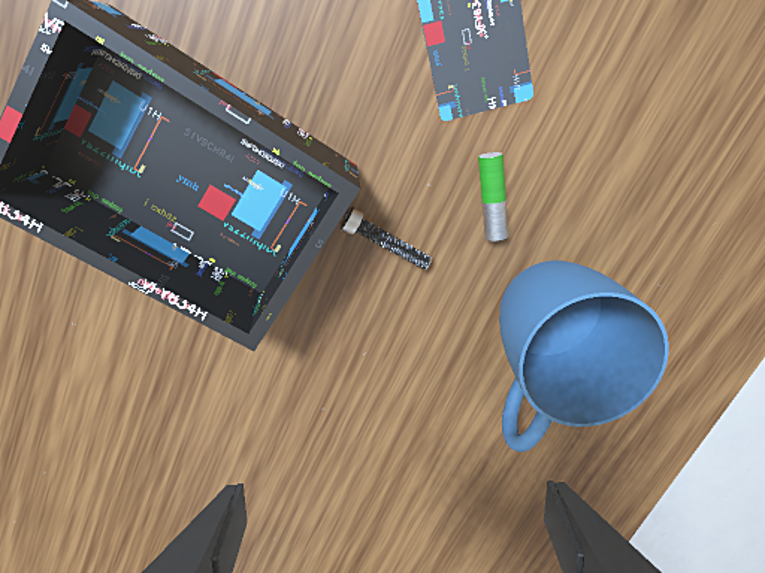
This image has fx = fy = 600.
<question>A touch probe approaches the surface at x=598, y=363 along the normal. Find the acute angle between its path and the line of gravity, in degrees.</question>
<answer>83 deg</answer>
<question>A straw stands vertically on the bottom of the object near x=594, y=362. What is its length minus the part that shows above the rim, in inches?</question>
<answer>2.7 inches</answer>
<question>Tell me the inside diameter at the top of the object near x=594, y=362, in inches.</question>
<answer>3.1 inches</answer>
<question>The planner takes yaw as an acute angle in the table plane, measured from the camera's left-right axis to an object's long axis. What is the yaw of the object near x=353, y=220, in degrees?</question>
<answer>31 deg</answer>
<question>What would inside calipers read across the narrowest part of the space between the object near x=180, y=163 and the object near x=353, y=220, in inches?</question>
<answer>0.4 inches</answer>
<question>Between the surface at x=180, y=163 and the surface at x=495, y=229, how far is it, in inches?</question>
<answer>7.2 inches</answer>
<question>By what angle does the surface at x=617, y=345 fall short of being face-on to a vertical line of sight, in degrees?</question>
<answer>83 deg</answer>
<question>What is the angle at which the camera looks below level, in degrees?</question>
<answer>68 deg</answer>
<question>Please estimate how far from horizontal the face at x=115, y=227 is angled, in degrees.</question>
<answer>90 deg</answer>
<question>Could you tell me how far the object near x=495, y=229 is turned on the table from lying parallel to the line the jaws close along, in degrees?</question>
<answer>82 deg</answer>
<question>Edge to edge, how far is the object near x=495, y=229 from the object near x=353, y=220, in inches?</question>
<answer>1.3 inches</answer>
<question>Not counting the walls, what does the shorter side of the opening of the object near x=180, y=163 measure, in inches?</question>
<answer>3.5 inches</answer>
